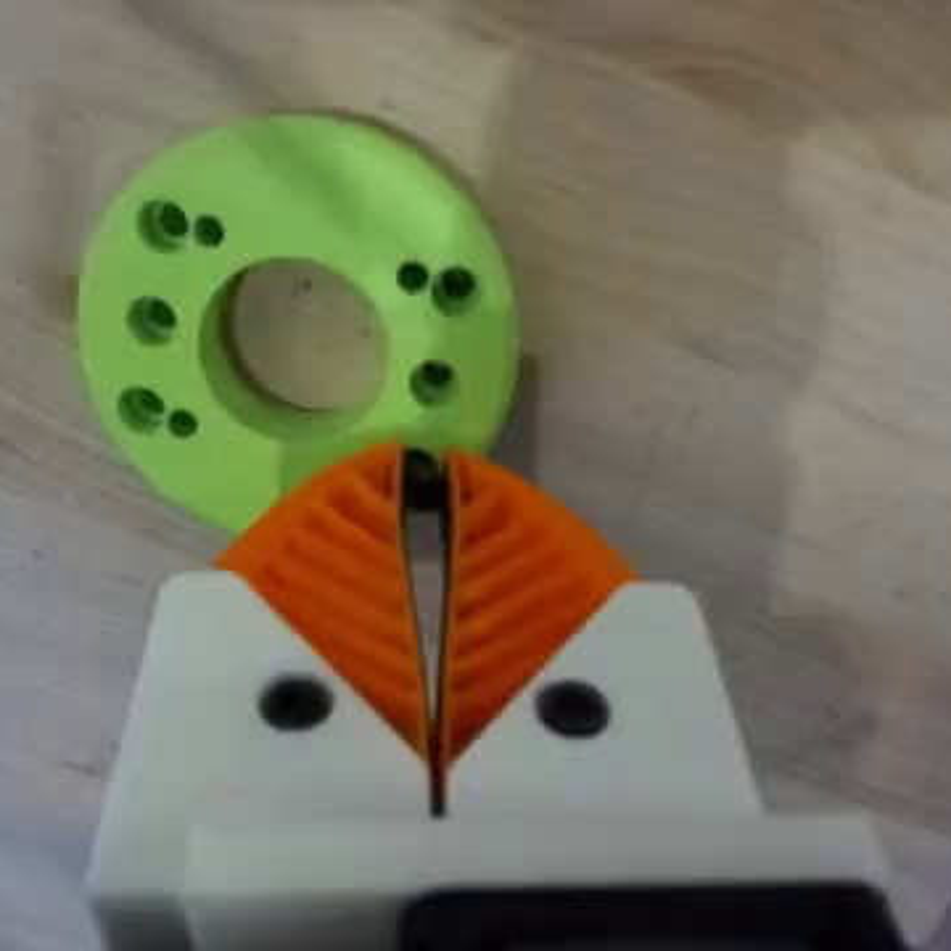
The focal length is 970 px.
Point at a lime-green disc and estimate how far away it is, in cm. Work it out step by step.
Location: (286, 186)
Opposite edges: (88, 374), (495, 241)
Span in the image = sqrt((495 - 88)^2 + (374 - 241)^2) = 428 px
Actual span ≈ 8.8 cm
Depth = focal length * actual span / span in the image = 970 * 8.8 / 428 = 19.9 cm
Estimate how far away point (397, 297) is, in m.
0.191
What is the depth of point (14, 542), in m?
0.240
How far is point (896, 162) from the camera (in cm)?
19.6
